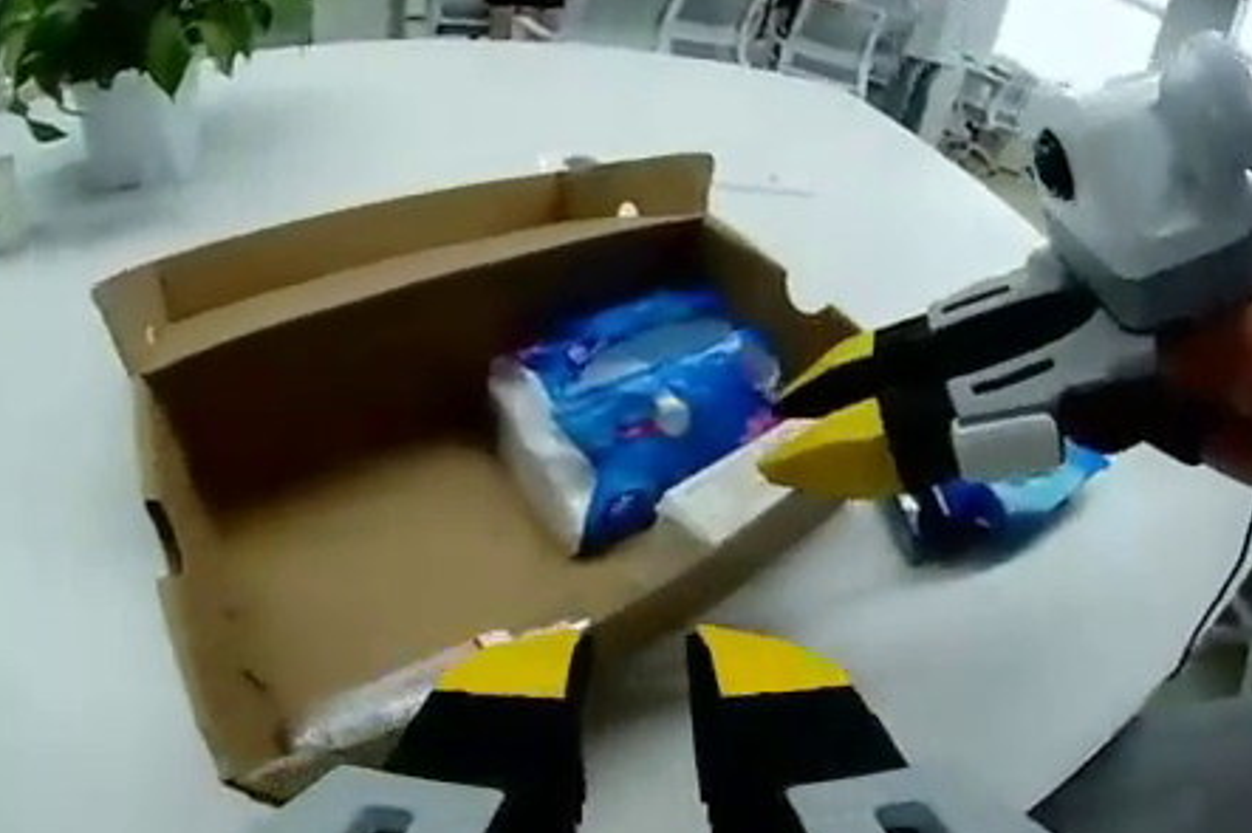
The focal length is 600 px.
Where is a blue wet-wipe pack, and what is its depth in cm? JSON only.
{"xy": [654, 388], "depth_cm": 25.2}
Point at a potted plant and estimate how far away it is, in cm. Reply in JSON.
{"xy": [207, 1], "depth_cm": 34.7}
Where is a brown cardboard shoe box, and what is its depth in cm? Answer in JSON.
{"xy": [337, 515], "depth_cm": 23.9}
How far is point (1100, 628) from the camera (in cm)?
25.4
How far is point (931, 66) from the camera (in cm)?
309.3
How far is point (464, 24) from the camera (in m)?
2.54
